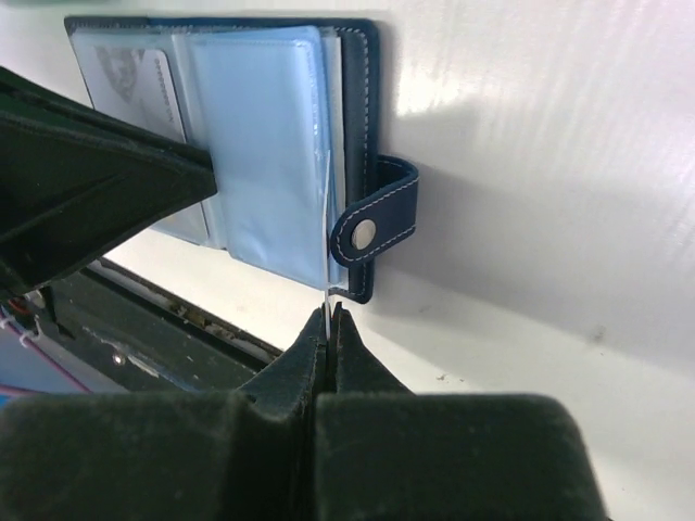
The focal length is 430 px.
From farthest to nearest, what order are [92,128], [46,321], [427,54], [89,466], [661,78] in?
[46,321]
[92,128]
[427,54]
[661,78]
[89,466]

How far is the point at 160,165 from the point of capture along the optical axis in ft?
0.536

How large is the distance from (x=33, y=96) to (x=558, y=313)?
19.2cm

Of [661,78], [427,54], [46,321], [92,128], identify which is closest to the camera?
[661,78]

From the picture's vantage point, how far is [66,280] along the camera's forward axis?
1.134 ft

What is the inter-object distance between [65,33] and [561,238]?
0.236 metres

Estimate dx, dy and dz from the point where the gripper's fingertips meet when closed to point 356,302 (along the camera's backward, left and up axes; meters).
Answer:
(-0.041, -0.009, 0.002)

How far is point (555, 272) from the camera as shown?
13.8cm

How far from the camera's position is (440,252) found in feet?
0.514

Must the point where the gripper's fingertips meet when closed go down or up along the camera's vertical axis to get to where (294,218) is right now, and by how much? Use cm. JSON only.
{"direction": "up", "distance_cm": 3.7}

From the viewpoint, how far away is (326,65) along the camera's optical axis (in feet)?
0.436

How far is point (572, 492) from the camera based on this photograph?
2.9 cm

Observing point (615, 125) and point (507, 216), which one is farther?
point (507, 216)

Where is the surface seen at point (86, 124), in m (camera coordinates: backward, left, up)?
(-0.150, 0.094, 0.049)

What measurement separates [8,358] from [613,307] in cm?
69.1

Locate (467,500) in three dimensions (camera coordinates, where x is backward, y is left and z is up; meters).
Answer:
(-0.029, -0.008, -0.016)

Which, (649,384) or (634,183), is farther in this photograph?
(649,384)

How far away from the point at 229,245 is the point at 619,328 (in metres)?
0.159

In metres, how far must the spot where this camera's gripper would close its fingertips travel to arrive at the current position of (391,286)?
0.037

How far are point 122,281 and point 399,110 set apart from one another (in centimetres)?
25.8

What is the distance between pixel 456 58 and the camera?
0.122 m

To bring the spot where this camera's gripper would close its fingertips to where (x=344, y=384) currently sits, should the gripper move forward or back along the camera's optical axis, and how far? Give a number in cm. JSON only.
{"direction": "back", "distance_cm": 6.6}

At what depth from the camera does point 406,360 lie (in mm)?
192

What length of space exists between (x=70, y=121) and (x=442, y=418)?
165 millimetres

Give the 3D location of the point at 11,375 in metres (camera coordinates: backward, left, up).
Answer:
(-0.593, 0.477, -0.158)

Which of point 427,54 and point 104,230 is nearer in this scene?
point 427,54

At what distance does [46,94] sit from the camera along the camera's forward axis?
145 mm
